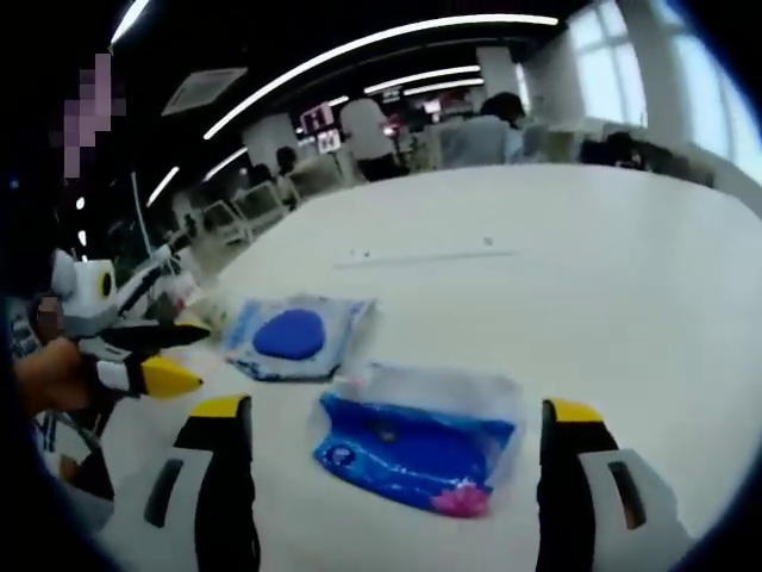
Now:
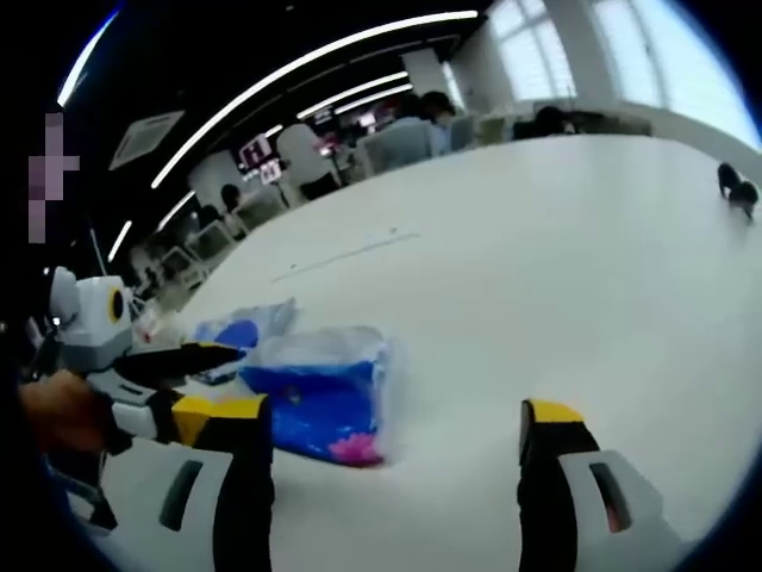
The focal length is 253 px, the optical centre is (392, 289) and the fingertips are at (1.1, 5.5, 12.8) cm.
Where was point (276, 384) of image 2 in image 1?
[367, 417]
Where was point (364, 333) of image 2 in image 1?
[497, 383]
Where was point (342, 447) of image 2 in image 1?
[446, 498]
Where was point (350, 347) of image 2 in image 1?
[480, 398]
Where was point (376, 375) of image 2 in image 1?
[508, 434]
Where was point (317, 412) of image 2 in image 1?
[417, 457]
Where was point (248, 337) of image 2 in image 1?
[313, 334]
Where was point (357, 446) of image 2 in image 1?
[467, 500]
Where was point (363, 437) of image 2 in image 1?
[473, 492]
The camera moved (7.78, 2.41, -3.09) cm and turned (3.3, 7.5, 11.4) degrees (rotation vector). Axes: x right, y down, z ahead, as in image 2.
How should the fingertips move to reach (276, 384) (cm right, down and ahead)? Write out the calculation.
In image 1: (367, 417)
Lens distortion: too large to triangulate
Estimated depth ≈ 18.6 cm
Right of the camera ≈ -9.7 cm
Down from the camera ≈ 7.9 cm
From the fingertips = (right, down, depth) − fingertips = (-9.7, 7.9, 18.6) − (1.1, 5.5, 12.8) = (-10.8, 2.4, 5.8) cm
Would closing now pinch that exact spot? no
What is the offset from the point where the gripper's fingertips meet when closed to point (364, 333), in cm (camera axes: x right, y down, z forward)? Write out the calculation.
In image 1: (497, 383)
Lens distortion: too large to triangulate
Estimated depth ≈ 17.3 cm
Right of the camera = (x − centre x) × depth ÷ focal length = (364 − 392) × 17.3 ÷ 253 = -1.9 cm
Down from the camera = (y − centre y) × depth ÷ focal length = (333 − 289) × 17.3 ÷ 253 = 3.0 cm
From the fingertips = (right, down, depth) − fingertips = (-1.9, 3.0, 17.3) − (1.1, 5.5, 12.8) = (-3.0, -2.5, 4.5) cm
Would closing now pinch that exact spot? no
